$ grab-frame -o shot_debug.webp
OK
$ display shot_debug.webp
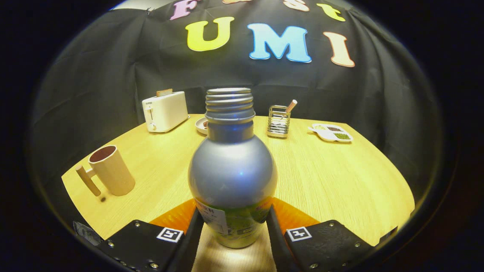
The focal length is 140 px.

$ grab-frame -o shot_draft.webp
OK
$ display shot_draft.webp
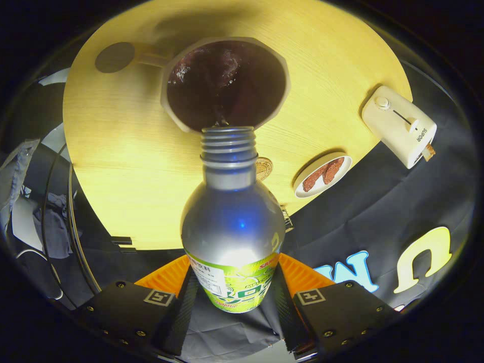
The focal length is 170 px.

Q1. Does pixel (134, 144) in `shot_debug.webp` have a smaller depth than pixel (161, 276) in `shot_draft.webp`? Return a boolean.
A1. false

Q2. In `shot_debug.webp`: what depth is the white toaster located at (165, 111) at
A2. 50.8 centimetres

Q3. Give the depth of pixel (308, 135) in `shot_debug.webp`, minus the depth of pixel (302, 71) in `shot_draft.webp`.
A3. 27.4 centimetres

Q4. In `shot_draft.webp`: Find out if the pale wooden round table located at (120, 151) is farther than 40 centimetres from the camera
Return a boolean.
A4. false

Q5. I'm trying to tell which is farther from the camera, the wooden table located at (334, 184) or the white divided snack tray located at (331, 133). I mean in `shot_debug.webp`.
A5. the white divided snack tray

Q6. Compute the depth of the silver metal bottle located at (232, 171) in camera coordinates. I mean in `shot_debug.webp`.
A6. 7.4 centimetres

